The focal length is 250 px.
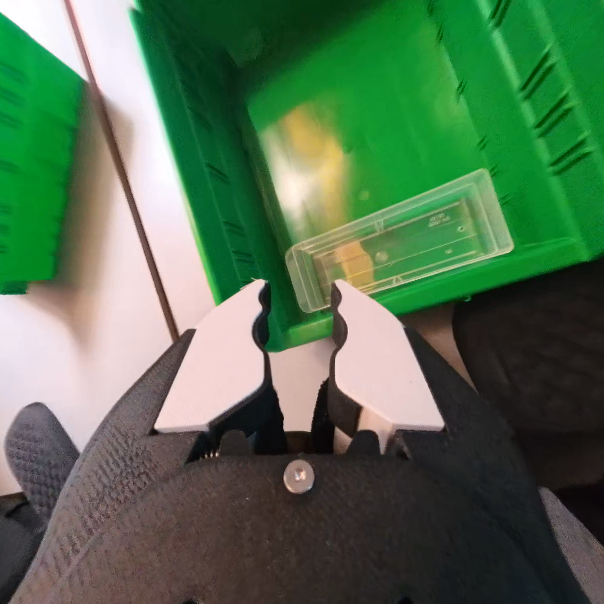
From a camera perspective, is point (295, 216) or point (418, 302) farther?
point (295, 216)

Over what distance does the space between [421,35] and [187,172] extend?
215 millimetres

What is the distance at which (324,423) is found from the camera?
0.798 feet

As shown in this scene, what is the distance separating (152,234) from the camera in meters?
0.30

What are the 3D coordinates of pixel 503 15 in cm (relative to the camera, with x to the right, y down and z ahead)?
(10.9, -15.6, 13.8)

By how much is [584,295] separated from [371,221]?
0.15 metres

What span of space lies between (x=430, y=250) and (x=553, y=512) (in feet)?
1.46

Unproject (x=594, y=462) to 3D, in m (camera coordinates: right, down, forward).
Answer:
(0.292, 0.160, 0.253)

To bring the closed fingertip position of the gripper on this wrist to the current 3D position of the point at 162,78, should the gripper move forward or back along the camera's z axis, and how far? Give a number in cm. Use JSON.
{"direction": "forward", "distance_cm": 3.3}

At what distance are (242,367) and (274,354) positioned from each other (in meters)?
0.18

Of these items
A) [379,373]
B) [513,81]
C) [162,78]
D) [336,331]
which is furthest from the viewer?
[162,78]

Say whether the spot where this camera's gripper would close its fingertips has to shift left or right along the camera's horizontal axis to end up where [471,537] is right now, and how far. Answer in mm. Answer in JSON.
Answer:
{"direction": "right", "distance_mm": 29}

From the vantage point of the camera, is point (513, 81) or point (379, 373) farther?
point (513, 81)

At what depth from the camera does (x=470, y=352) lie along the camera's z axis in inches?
7.58

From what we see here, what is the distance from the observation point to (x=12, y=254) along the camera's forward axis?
11.94 inches

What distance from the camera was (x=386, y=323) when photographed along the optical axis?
96 mm

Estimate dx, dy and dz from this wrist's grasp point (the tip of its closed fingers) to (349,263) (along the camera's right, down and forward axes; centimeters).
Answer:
(4.3, -2.4, 8.3)

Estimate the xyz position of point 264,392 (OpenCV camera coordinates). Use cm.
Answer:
(-1.0, 2.5, 7.1)

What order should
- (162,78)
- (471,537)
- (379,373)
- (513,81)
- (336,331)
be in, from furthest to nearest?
(162,78) → (513,81) → (336,331) → (379,373) → (471,537)

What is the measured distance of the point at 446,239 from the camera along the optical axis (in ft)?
0.66

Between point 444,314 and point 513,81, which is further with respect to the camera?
point 444,314

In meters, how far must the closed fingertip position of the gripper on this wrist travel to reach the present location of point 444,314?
0.14

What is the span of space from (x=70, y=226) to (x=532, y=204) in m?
0.49

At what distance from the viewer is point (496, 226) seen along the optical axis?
0.17 meters

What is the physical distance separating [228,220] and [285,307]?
8.3 centimetres

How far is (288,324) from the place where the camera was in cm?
21.5

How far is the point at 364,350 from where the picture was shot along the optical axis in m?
0.08
